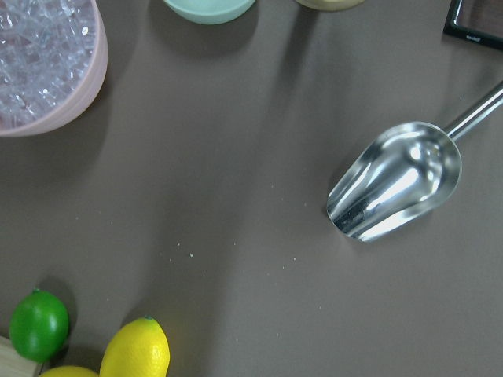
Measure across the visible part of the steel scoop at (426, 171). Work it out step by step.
True span ≈ 9.4 cm
Opposite edges: (402, 124), (443, 202)
Span in pixels = √((443 - 402)² + (202 - 124)²) = 88 px
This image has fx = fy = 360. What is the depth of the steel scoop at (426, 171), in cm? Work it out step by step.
Depth = focal length × true span / span in pixels = 360 × 9.4 / 88 = 38.5 cm
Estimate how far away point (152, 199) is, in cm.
42.2
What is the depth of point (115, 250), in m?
0.417
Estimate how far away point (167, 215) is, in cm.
42.0
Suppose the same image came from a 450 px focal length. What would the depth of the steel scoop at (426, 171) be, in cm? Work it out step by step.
Depth = focal length × true span / span in pixels = 450 × 9.4 / 88 = 48.1 cm
